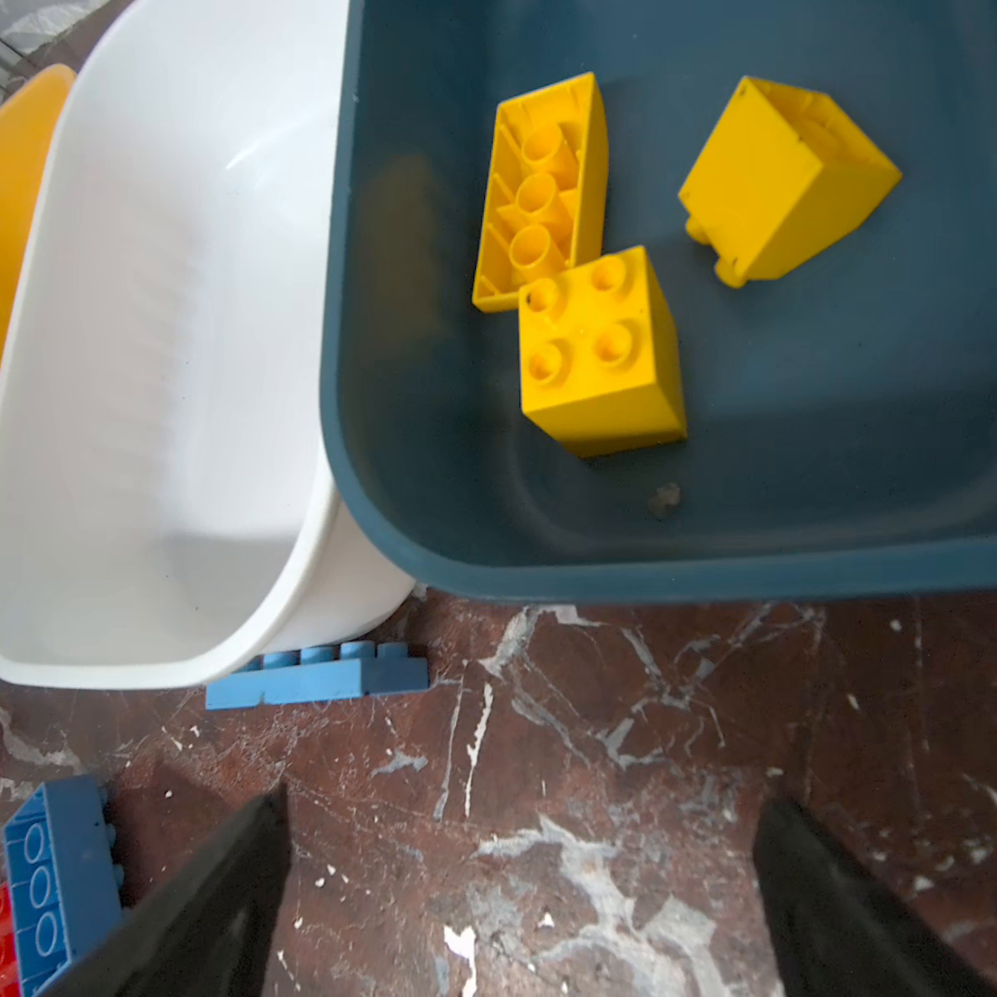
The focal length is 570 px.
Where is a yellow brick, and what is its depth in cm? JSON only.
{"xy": [788, 179], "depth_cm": 12.7}
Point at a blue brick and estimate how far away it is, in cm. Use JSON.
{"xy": [63, 880], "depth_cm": 20.9}
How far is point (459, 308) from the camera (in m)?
0.17
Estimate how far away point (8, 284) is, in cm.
34.0
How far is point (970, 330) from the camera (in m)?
0.13
